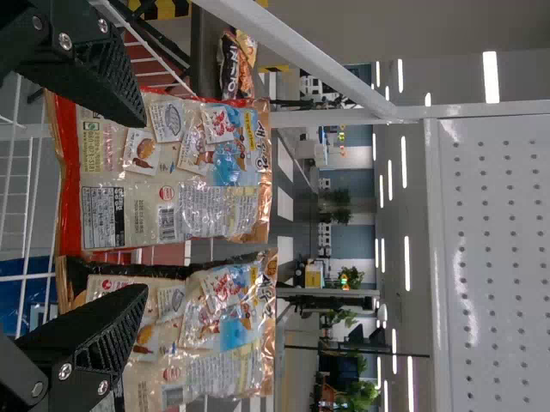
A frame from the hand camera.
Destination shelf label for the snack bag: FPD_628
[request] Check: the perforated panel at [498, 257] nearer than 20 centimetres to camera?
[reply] No
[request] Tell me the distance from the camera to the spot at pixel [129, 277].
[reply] About 32 centimetres from the camera.
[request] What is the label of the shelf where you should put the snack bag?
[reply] The snack bag should go on the shelf labelled FPD_628.
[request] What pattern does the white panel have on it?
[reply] It has rows of small, evenly spaced holes.
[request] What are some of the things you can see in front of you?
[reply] Snack bags, wire racks, a pegboard, plants, ceiling lights
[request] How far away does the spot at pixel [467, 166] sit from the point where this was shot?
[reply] Looks like 36 centimetres.
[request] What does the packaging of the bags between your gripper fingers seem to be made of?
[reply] It seems to be made of shiny, flexible plastic film.
